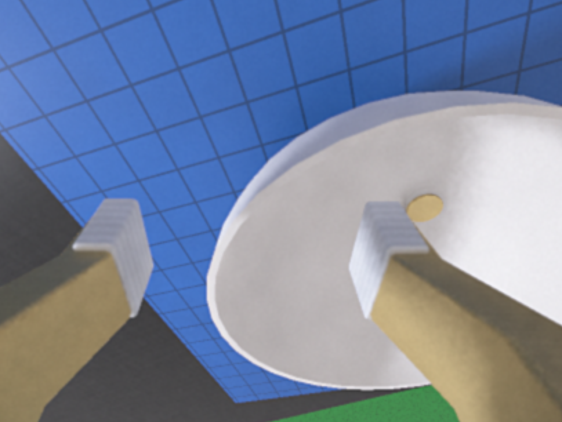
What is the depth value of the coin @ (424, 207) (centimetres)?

Maybe 18.5 centimetres.

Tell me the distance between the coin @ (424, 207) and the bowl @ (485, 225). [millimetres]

Somewhere around 30 millimetres.

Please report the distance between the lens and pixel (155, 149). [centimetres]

About 15.8 centimetres.

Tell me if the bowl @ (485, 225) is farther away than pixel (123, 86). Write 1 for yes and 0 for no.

1

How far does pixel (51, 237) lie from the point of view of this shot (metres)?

Roughly 0.192 metres from the viewpoint.

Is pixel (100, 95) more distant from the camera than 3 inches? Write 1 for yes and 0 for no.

1

